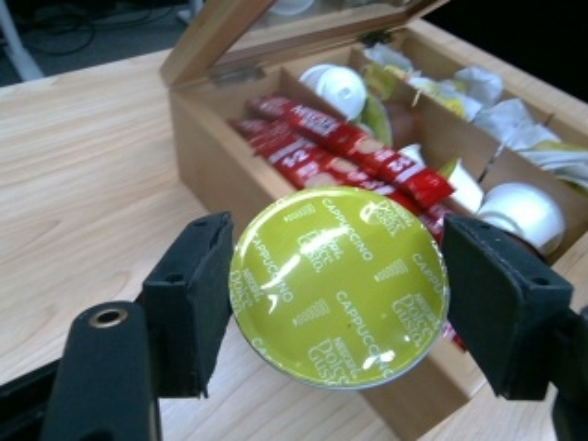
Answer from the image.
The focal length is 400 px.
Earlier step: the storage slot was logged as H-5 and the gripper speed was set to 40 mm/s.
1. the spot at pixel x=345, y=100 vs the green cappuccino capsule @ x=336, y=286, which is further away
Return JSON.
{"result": "spot at pixel x=345, y=100"}
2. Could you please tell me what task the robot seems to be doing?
Picking up or putting away a coffee capsule
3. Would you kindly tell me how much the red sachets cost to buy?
I can't tell their purchase price from the photo
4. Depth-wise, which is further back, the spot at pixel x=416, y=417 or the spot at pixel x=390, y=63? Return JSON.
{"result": "spot at pixel x=390, y=63"}
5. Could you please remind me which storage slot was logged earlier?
Slot H-5
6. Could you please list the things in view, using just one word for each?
Capsules, sachets, box, table, gripper
